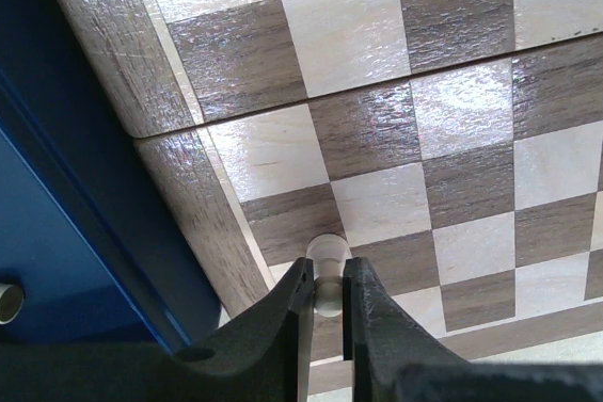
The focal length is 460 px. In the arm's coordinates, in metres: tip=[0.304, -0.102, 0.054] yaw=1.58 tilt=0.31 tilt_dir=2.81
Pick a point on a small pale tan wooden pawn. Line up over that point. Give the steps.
Small pale tan wooden pawn: at (329, 255)
Spot straight below the gripper: (334, 237)
Gap right in the image ≈ -0.002 m
Gap up in the image ≈ -0.002 m
Image right, in the arm's axes = (cos(yaw), sin(yaw)) = (cos(1.58), sin(1.58)) = (-0.009, 1.000)
Image up, in the arm's axes = (-sin(yaw), cos(yaw)) = (-1.000, -0.009)
Move = gap right * image right + gap up * image up = -0.002 * (-0.009, 1.000) + (-0.002) * (-1.000, -0.009) = (0.002, -0.002) m
Target = tip + move = (0.304, -0.102) + (0.002, -0.002) = (0.306, -0.104) m
Length of the move = sqrt(0.002^2 + (-0.002)^2) = 0.003 m
Lined up to begin with (within 0.02 m)? 0.003 < 0.02, so yes
